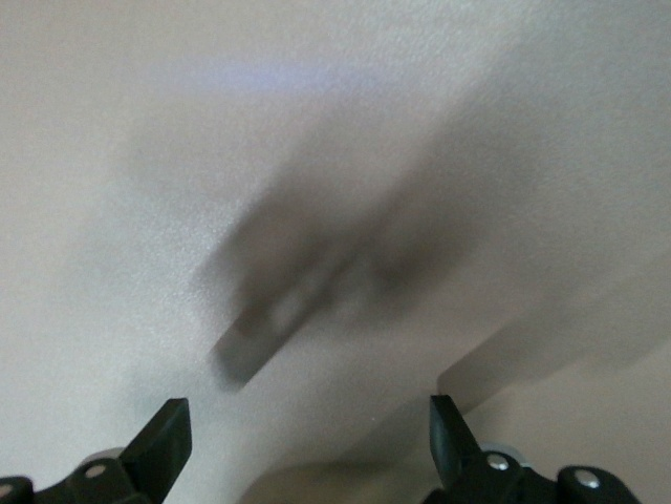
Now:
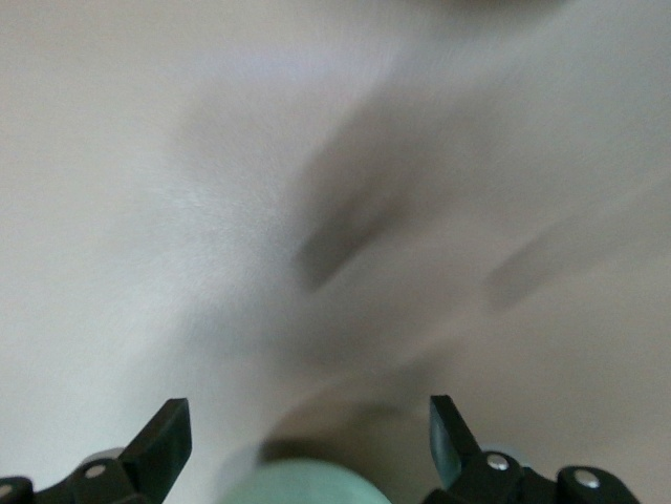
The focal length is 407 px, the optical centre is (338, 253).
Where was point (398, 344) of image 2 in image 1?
[403, 381]
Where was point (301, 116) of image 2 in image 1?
[248, 68]
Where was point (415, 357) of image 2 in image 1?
[426, 397]
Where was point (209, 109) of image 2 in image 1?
[123, 69]
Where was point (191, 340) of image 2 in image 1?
[131, 389]
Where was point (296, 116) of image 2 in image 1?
[241, 69]
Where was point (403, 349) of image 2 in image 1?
[409, 387]
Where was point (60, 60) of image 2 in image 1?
out of view
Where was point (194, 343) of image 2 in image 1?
[135, 393]
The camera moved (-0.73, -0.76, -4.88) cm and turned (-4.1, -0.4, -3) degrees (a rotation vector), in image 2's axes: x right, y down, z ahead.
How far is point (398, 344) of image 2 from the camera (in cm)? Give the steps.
Match in image 1: (403, 381)
Lens distortion: small
With the camera's turn undone = (403, 381) rotated by (4.1, 0.4, 3) degrees = (399, 353)
Disparity in y = 353 − 344 = 9 px, too small to triangulate
Estimated depth ≈ 20.1 cm
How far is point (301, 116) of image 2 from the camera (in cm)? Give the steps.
Match in image 1: (248, 68)
Lens distortion: small
With the camera's turn undone = (248, 68) rotated by (4.1, 0.4, 3) degrees = (259, 27)
Disparity in y = 27 − 116 = -89 px
Pixels from centre = 27 − 253 = -226 px
Depth = (focal length × move down − pixels from centre × move ahead) / disparity = (407 × (-0.76) − (-226) × (-4.88)) / (-89) = (-309.32 − 1102.88) / (-89) = -1412.2 / (-89) = 15.9 cm
